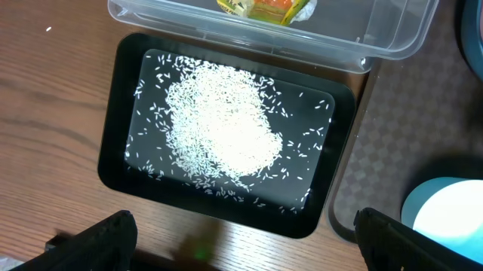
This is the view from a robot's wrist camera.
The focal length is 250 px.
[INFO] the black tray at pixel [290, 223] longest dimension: 286 millimeters
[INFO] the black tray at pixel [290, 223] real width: 199 millimeters
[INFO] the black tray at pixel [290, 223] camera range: 318 millimeters
